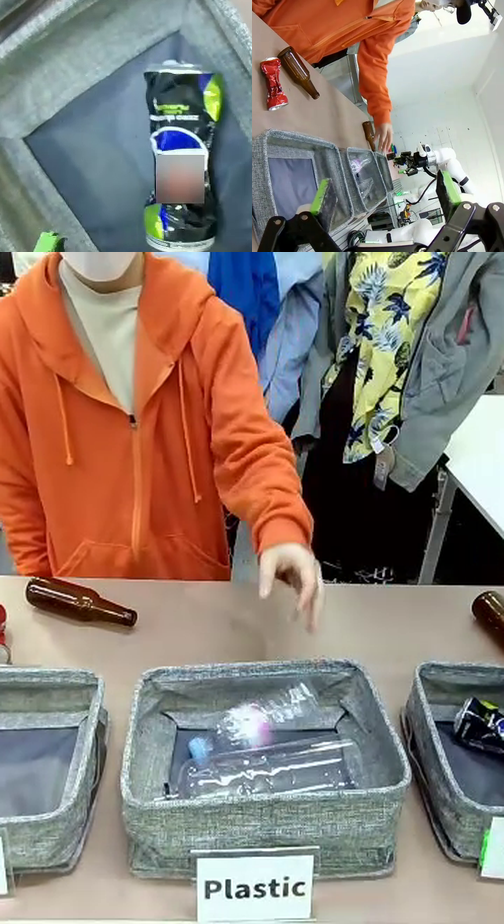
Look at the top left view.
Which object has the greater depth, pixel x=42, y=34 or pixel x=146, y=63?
Looks like pixel x=146, y=63.
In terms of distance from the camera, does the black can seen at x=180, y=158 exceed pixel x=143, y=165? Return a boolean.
False
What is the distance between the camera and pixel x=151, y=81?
It's 24.1 centimetres away.
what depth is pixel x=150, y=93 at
Estimated at 24.3 centimetres.
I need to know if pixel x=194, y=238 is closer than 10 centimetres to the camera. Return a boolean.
False
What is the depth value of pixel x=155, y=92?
The depth is 24.0 centimetres.
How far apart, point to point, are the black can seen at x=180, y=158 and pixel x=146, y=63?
Around 8.5 centimetres.
